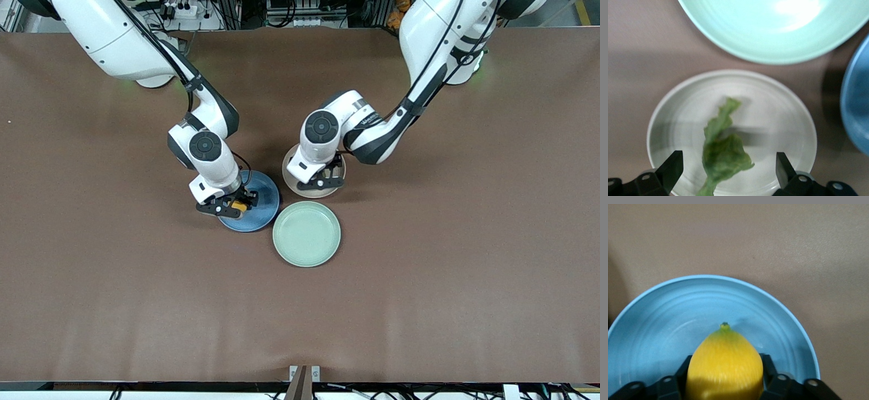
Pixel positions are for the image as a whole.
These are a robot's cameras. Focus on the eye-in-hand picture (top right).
To bring the fingertips to the beige plate @ (779, 118), the gripper must move 5.7 cm right, 3.8 cm up and 2.4 cm forward.
The lateral shift required before the jaws line up with the wrinkly green lettuce @ (722, 151) is 0.8 cm left.
The fingertips would draw level with the wrinkly green lettuce @ (722, 151) after a forward move of 0.7 cm.
